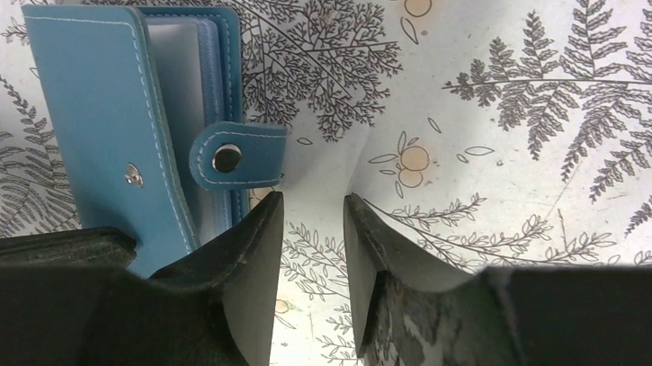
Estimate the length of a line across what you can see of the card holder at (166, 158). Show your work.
Real span ~ 6.9 cm
Edges: (60, 148), (240, 97)
Apparent span = sqrt((240 - 60)**2 + (148 - 97)**2) = 187 px
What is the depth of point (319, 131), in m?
0.144
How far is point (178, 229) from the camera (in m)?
0.121
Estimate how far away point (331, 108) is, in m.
0.140
